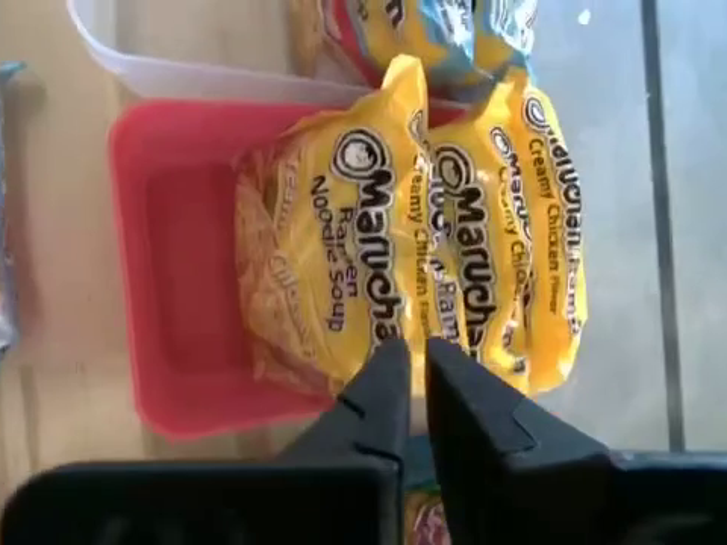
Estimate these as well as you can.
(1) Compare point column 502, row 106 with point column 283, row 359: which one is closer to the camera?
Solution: Point column 502, row 106
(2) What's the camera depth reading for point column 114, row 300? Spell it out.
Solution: Twenty-four centimetres
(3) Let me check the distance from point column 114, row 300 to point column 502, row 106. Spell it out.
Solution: Nineteen centimetres
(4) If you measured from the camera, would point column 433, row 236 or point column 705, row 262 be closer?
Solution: Point column 433, row 236
